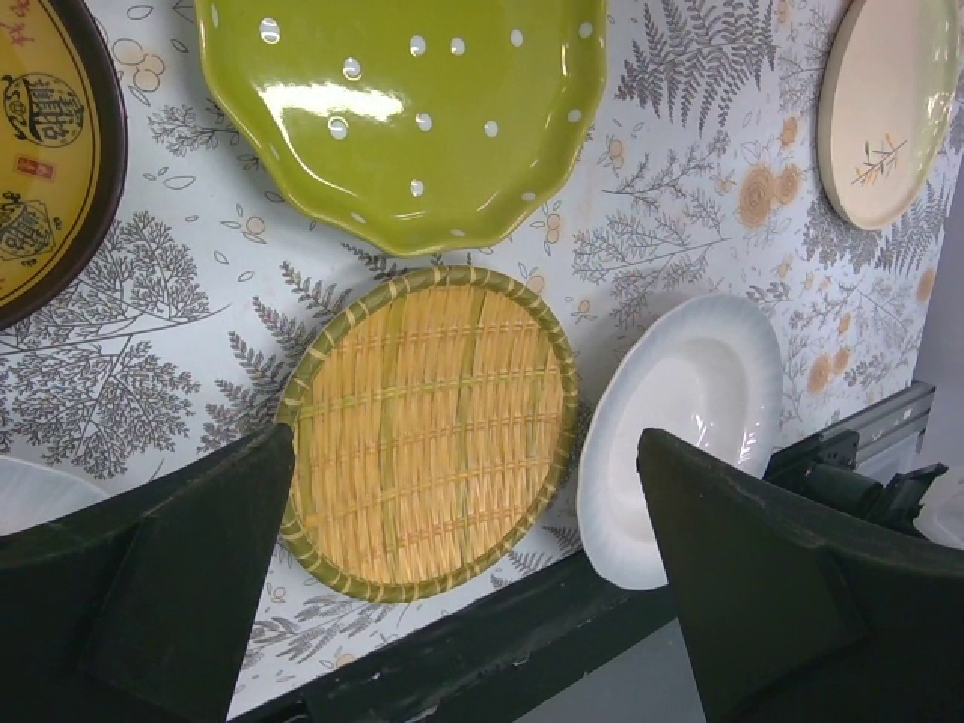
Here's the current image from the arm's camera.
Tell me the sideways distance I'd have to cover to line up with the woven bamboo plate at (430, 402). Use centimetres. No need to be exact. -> For the woven bamboo plate at (430, 402): 2 cm to the left.
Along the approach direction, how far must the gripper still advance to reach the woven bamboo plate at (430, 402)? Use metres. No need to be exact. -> 0.10 m or so.
